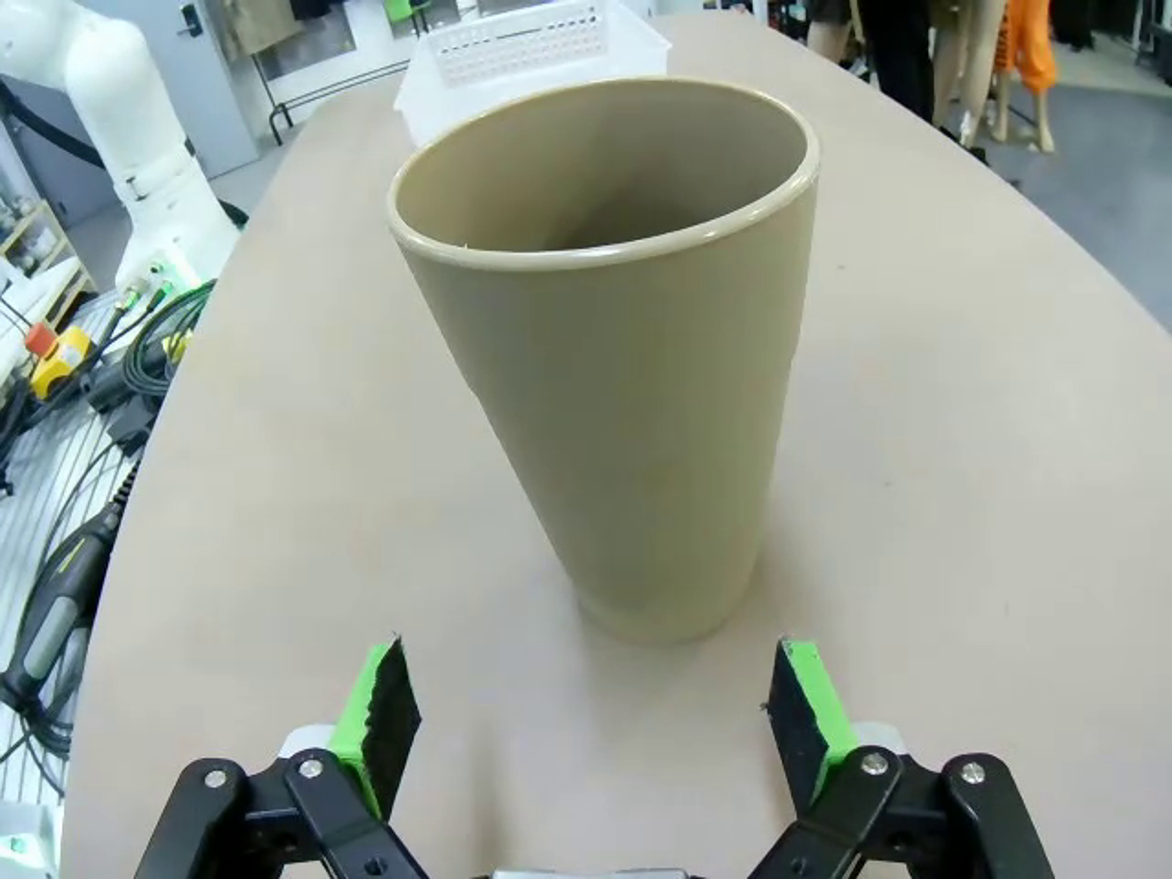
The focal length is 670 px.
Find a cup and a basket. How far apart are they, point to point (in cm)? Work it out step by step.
Cup: pixel (623, 367), depth: about 11.4 cm
Basket: pixel (522, 41), depth: about 62.4 cm
Difference in the image plane: about 44.9 cm
Depth difference = 62.4 - 11.4 = 51.0 cm
Total distance = sqrt(difference in the image plane^2 + depth difference^2) = sqrt(44.9^2 + 51.0^2) = 67.9 cm
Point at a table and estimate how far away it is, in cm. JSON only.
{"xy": [971, 460], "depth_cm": 24.2}
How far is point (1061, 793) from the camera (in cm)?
15.4
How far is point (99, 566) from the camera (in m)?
0.44
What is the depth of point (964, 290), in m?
0.31
